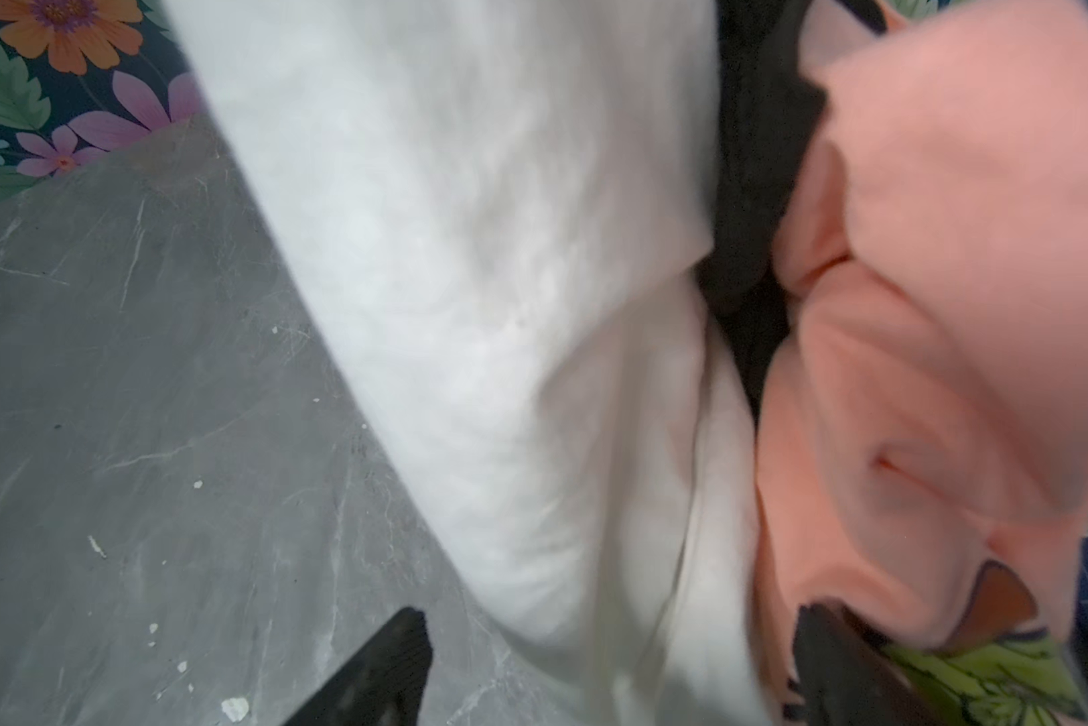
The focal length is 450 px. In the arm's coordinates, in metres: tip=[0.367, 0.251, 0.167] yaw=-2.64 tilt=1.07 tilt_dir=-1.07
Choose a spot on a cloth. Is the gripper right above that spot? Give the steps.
Cloth: at (492, 219)
Spot straight below the gripper: (605, 666)
Offset right in the image ≈ -0.012 m
Offset up in the image ≈ 0.032 m
Image right, in the arm's axes = (cos(yaw), sin(yaw)) = (cos(-2.64), sin(-2.64)) = (-0.877, -0.481)
Image up, in the arm's axes = (-sin(yaw), cos(yaw)) = (0.481, -0.877)
Move = offset right × image right + offset up × image up = -0.012 × (-0.877, -0.481) + 0.032 × (0.481, -0.877) = (0.026, -0.022) m
New position = tip + move = (0.367, 0.251) + (0.026, -0.022) = (0.393, 0.229) m
Distance to move = √(0.026² + (-0.022)²) = 0.034 m
Lined up (within 0.02 m)? 0.034 ≥ 0.02, so no
